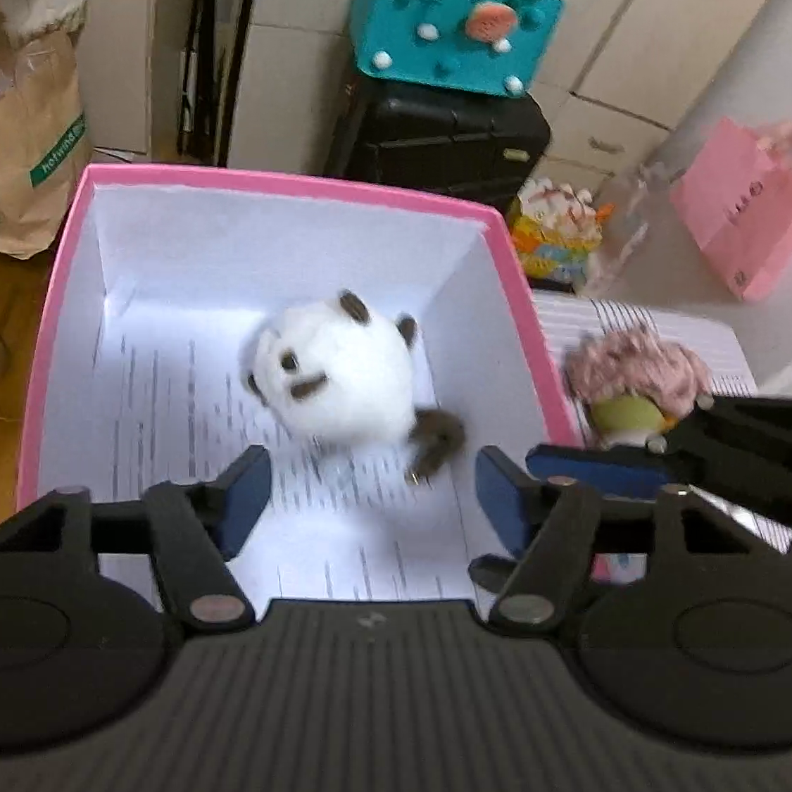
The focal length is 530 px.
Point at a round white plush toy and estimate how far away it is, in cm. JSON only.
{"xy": [337, 379], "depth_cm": 23.2}
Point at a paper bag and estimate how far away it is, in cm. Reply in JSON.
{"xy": [10, 146], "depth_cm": 64.7}
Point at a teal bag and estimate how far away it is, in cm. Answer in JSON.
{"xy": [450, 22], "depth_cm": 64.5}
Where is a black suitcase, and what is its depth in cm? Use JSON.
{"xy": [440, 134], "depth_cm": 76.7}
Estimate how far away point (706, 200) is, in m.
0.900
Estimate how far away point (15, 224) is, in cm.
74.2
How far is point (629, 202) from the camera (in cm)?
114.3
